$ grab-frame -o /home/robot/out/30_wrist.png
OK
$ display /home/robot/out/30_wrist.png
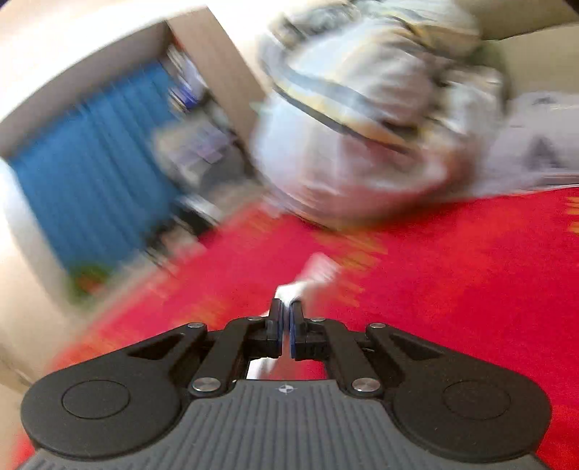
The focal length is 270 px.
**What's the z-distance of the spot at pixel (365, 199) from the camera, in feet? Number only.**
1.7

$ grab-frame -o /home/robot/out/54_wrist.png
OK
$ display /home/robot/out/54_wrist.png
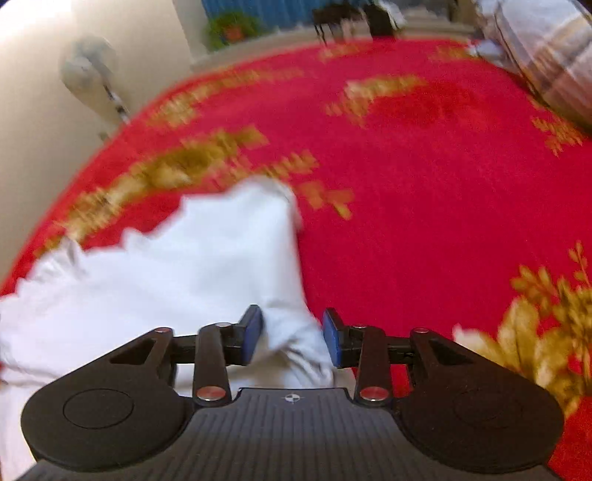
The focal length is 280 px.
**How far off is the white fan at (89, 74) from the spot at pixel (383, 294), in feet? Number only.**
6.7

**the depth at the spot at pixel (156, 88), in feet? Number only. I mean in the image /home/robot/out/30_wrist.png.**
7.0

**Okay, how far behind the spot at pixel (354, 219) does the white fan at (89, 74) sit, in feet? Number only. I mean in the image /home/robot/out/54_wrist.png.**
2.9

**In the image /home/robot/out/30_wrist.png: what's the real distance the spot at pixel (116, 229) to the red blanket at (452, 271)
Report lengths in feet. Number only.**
8.2

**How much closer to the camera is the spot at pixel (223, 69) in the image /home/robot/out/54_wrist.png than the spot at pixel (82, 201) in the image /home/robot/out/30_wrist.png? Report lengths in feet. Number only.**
2.8

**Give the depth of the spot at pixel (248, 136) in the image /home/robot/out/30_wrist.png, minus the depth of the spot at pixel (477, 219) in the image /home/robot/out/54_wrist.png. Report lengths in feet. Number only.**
5.6

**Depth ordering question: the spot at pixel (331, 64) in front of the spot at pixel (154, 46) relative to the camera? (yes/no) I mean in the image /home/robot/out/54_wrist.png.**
Yes.

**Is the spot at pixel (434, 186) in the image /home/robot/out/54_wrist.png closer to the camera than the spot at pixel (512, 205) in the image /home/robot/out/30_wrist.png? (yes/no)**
Yes.

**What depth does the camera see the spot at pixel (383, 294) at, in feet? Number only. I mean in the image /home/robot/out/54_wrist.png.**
0.7

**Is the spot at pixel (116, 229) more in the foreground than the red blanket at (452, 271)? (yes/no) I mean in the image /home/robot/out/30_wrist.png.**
No.

